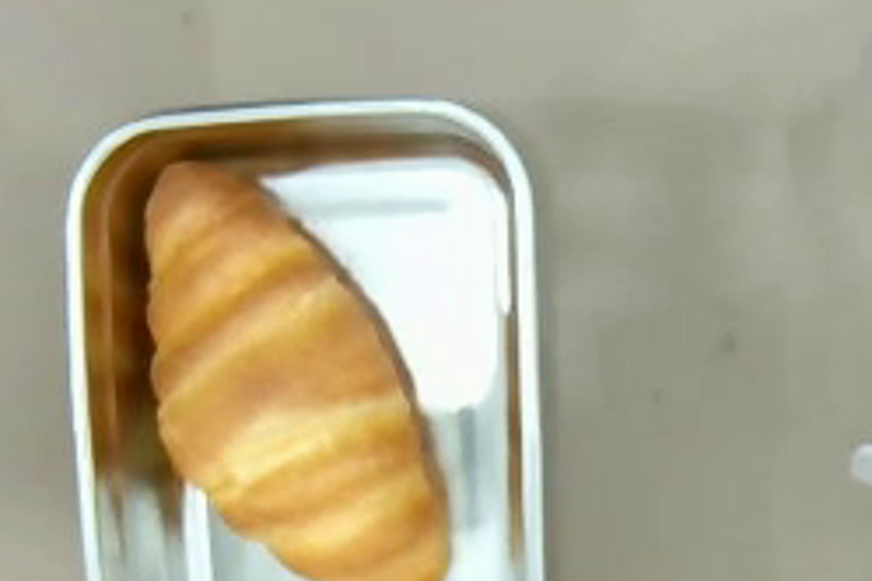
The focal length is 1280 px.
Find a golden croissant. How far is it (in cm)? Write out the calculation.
Location: (285, 400)
Endpoints: (164, 432), (393, 355)
Size in the image = sqrt((393 - 164)^2 + (432 - 355)^2) = 242 px
Physical size ≈ 6.8 cm
Distance from the camera = focal length * physical size / size in the image = 1280 * 6.8 / 242 = 36.0 cm
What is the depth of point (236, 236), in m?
0.346
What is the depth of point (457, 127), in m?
0.338
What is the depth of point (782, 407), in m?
0.382
